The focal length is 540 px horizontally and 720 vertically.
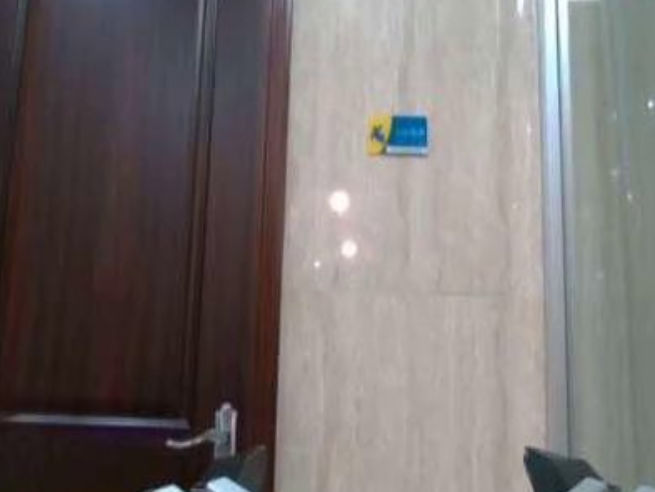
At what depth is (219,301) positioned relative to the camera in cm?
109.6

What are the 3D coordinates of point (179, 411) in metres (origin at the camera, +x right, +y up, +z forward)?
(-0.285, -0.241, 1.065)

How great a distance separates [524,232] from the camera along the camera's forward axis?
100.1 centimetres

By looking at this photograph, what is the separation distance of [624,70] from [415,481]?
68.1 centimetres

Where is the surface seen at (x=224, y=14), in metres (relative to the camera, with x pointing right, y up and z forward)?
(-0.217, 0.371, 1.199)

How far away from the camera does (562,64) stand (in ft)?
3.358

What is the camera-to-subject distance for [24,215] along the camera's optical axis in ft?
3.769

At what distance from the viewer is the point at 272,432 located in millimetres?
947

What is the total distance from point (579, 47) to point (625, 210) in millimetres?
270

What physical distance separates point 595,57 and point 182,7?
2.787 feet

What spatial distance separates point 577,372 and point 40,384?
1.013m

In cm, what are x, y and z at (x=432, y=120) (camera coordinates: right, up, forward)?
(20.5, 18.1, 104.4)

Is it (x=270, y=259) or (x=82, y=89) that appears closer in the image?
(x=270, y=259)

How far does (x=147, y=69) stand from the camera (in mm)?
1191

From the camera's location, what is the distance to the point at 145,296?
1.109 m

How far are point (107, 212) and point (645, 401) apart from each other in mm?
1028

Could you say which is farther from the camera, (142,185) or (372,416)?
(142,185)

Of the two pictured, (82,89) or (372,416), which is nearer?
(372,416)

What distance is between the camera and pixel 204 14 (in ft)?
3.949

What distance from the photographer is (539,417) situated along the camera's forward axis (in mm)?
942

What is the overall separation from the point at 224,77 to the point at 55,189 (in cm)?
38.4
